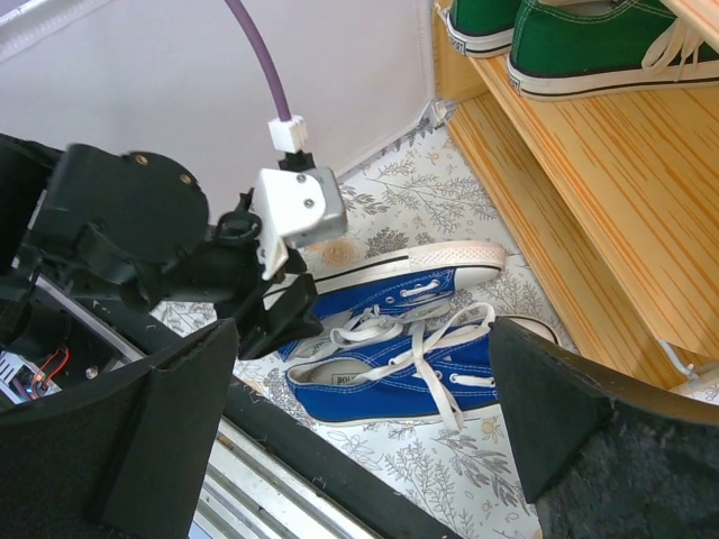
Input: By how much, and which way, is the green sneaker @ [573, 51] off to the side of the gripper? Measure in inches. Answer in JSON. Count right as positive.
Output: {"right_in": 6.4}
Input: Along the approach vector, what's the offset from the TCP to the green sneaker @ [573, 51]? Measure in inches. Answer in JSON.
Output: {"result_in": 10.5}
